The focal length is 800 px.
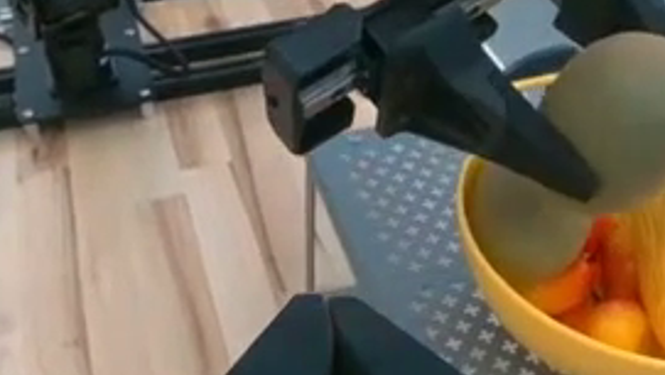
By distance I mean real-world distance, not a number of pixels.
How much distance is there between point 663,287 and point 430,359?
272 mm

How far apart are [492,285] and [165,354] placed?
0.988 feet

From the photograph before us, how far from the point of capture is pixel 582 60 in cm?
28.0

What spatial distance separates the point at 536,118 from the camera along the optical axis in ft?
0.885

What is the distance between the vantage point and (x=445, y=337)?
14.94 inches

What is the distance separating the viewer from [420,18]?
0.274 meters

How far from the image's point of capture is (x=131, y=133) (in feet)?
2.357

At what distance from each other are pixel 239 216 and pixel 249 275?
0.209 feet

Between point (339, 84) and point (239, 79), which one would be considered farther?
point (239, 79)

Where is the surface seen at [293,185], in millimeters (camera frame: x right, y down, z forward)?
(-35, -2, 674)

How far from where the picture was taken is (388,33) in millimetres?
268

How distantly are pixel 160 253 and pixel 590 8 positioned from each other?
0.401 meters

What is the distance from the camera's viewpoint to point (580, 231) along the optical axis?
13.20 inches

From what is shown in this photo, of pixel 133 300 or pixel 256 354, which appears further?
pixel 133 300

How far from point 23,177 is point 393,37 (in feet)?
1.645

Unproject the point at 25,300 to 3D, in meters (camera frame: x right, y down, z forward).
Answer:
(-0.229, 0.084, 0.576)

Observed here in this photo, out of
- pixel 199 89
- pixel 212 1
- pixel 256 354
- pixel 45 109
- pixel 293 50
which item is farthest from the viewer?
pixel 212 1

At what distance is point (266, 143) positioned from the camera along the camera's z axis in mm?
715

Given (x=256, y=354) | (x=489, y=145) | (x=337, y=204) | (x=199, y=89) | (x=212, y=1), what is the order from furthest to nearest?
(x=212, y=1) > (x=199, y=89) > (x=337, y=204) > (x=489, y=145) > (x=256, y=354)

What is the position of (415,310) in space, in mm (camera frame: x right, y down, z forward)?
(39, 59, 390)

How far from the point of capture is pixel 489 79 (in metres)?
0.269

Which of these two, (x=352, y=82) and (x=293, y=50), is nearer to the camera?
(x=293, y=50)
